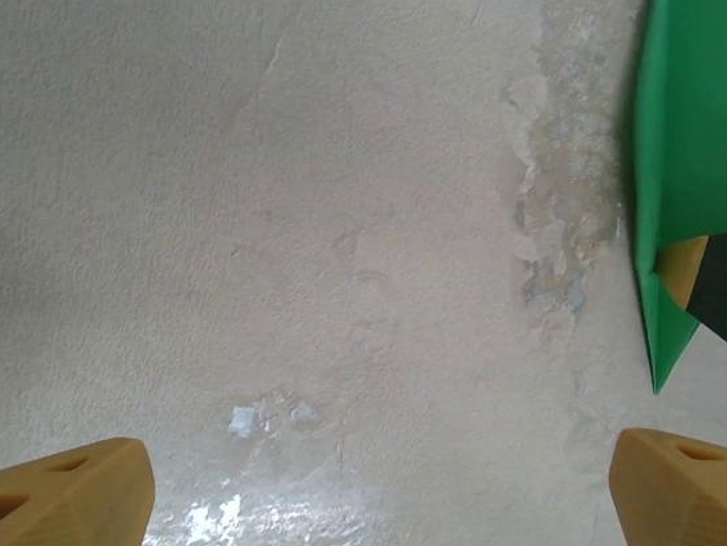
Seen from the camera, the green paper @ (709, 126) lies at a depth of 25 centimetres.
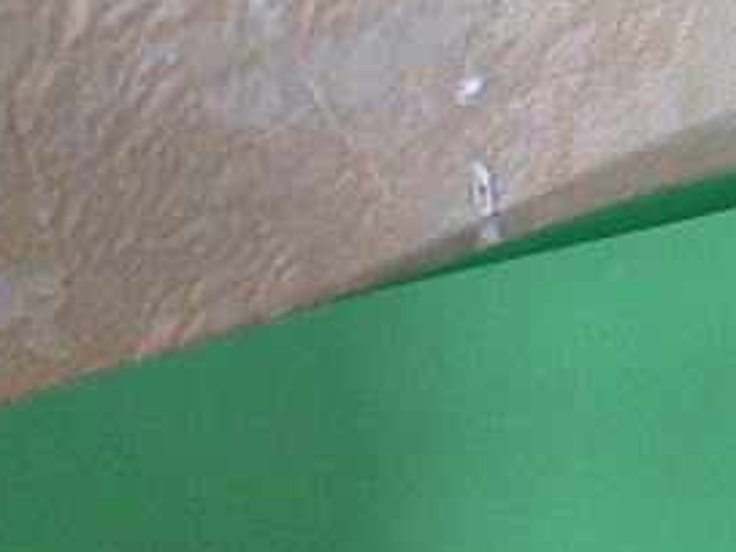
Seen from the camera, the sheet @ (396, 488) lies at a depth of 9 centimetres.
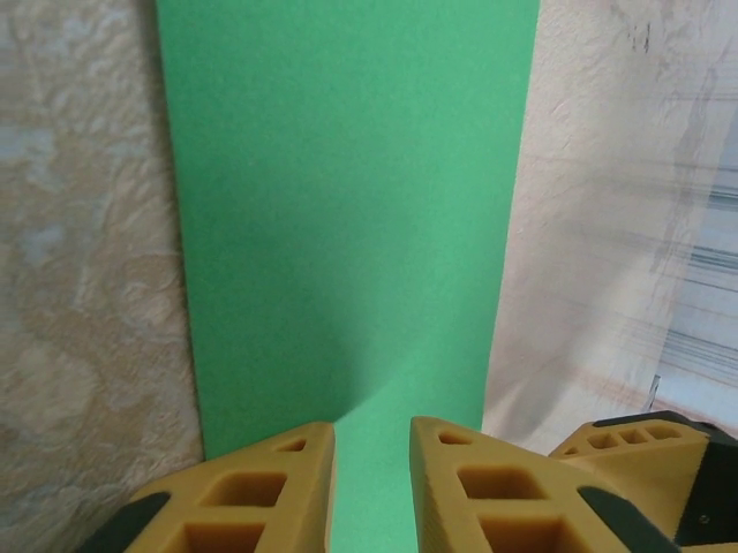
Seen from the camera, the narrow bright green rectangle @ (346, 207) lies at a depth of 8 centimetres.
